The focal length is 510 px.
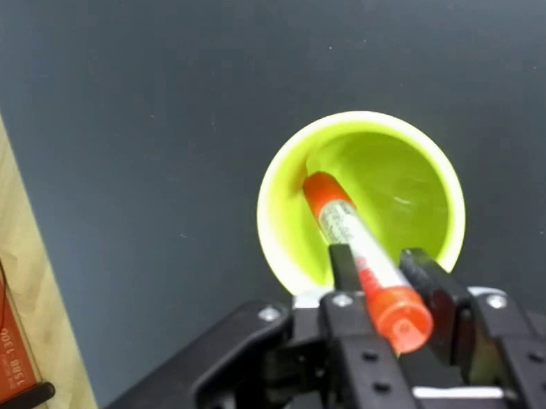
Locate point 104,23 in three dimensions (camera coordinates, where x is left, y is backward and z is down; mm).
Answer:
(115, -360, -124)

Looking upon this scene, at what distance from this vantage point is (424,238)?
27.3cm

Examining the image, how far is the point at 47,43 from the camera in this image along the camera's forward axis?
0.379 m

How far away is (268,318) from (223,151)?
0.230 m

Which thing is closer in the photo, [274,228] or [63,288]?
[274,228]

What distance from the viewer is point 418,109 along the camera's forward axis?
28.9 cm

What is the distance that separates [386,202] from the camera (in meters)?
0.281

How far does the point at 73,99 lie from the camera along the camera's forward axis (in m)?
0.375

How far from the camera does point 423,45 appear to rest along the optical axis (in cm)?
28.6

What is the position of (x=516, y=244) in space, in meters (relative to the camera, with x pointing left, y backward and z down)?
(-0.134, -0.276, 0.022)

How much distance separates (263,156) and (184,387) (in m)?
0.241

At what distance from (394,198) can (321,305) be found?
0.164 m

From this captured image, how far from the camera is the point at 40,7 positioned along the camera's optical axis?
14.90 inches

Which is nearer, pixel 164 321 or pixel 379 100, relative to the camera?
pixel 379 100

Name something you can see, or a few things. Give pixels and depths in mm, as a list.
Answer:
- marker [354, 238]: 174 mm

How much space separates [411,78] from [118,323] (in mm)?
266

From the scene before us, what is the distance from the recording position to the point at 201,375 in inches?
3.85

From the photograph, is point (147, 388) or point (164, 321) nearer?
point (147, 388)
